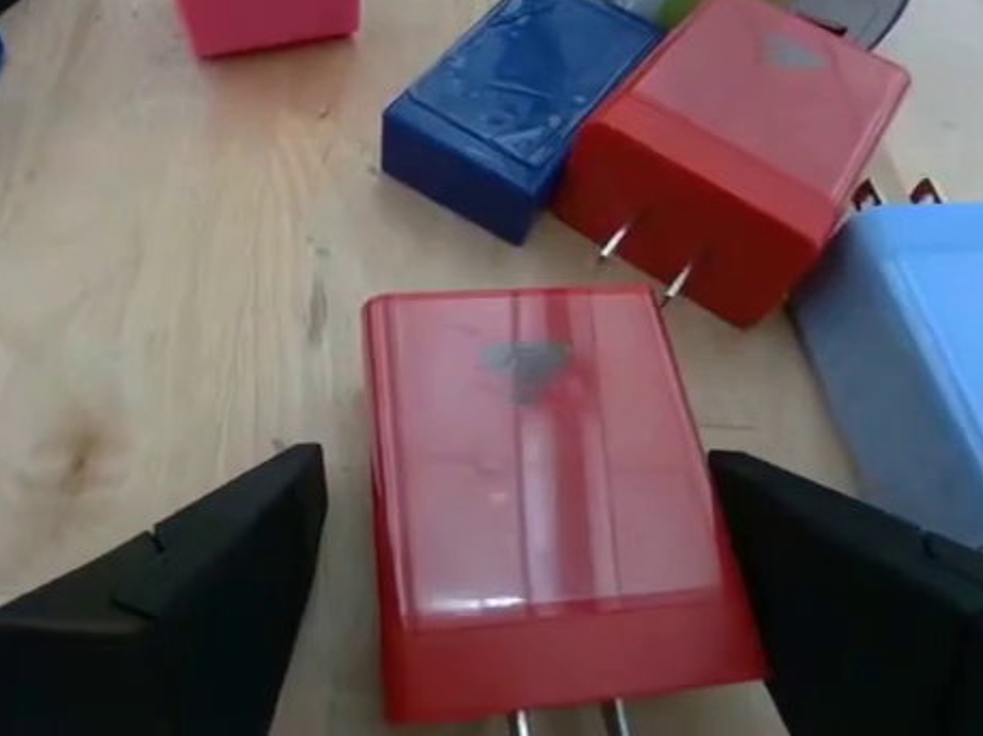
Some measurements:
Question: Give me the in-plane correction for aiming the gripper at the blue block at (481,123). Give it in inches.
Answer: left by 0.1 inches, up by 2.0 inches

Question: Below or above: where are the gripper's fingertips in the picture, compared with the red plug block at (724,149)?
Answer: below

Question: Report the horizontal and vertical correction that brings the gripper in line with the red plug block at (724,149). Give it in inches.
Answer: right by 1.5 inches, up by 1.8 inches

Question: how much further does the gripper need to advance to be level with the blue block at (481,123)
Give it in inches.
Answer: 1.7 inches

